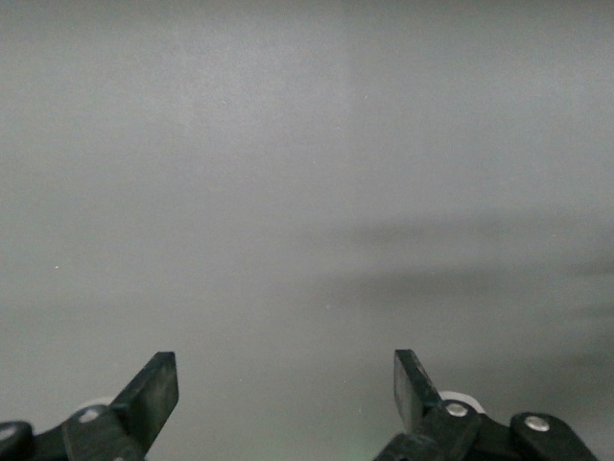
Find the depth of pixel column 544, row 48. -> Close to 45 cm.
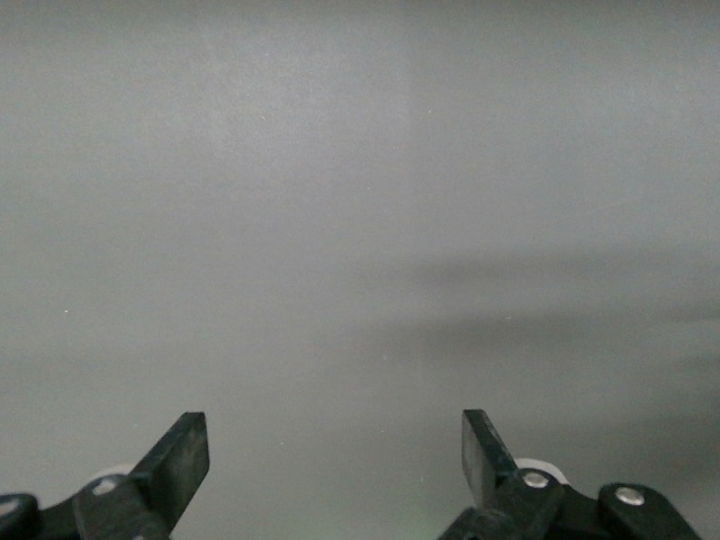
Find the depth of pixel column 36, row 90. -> Close to 47 cm.
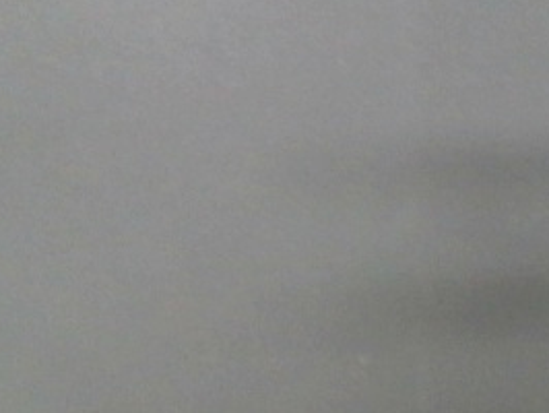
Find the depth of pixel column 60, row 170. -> Close to 54 cm.
